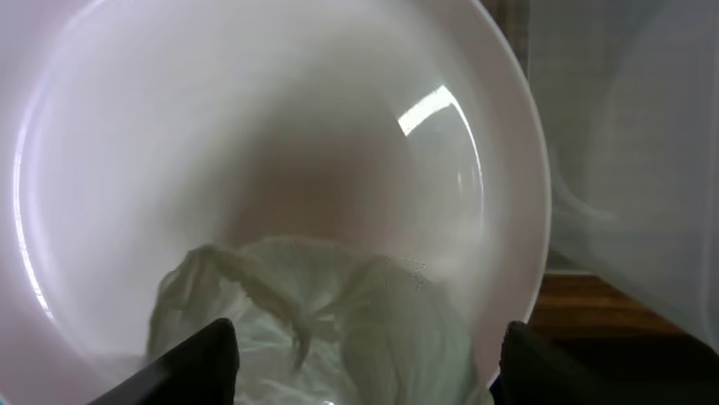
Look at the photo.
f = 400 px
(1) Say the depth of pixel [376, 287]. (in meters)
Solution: 0.146 meters
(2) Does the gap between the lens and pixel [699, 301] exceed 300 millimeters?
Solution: no
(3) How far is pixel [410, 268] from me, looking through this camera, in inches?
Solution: 5.9 inches
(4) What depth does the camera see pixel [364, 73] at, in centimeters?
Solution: 13.6 centimeters
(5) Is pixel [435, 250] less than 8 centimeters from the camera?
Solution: no
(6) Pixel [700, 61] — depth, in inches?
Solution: 6.0 inches
